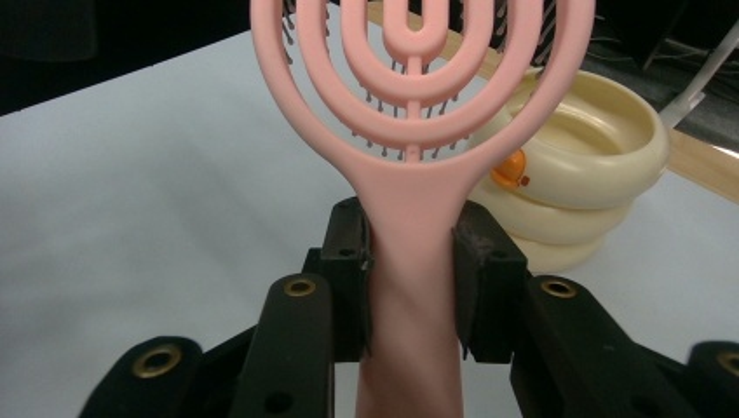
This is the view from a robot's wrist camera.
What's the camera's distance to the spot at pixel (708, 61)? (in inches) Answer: 49.7 inches
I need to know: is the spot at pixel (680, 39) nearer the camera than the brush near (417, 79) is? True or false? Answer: false
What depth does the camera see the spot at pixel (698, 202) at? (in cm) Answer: 29.1 centimetres
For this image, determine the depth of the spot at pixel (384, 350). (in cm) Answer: 7.6 centimetres
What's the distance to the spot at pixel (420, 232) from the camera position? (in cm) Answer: 7.5 centimetres
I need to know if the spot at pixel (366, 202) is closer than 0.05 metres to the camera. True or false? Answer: false
